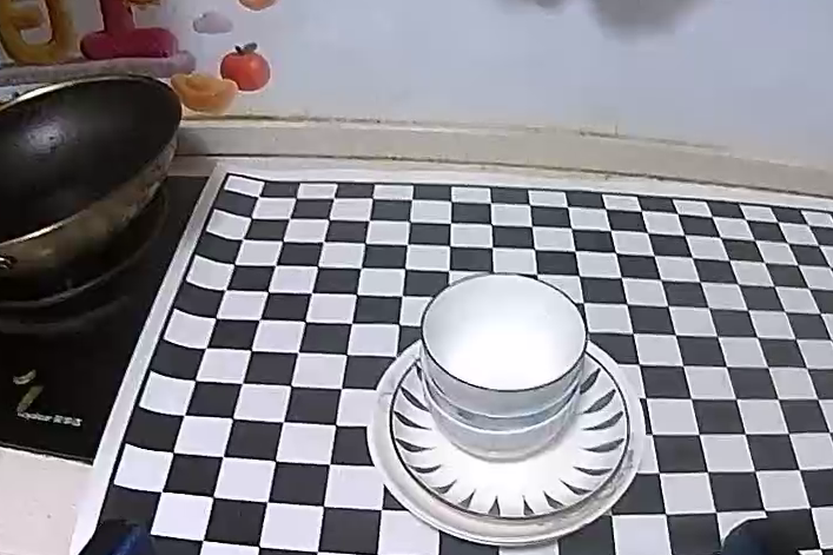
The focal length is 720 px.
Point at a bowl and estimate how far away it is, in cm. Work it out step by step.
Pixel: (504, 343)
Edges: (423, 347), (584, 347)
Apparent size = 584 - 423 = 161 px
True size ≈ 10.6 cm
Depth = focal length * true size / apparent size = 720 * 10.6 / 161 = 47.4 cm
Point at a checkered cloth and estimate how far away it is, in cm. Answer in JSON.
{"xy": [799, 359], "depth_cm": 63.0}
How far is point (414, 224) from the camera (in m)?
0.762
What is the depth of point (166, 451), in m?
0.550
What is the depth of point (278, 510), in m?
0.517
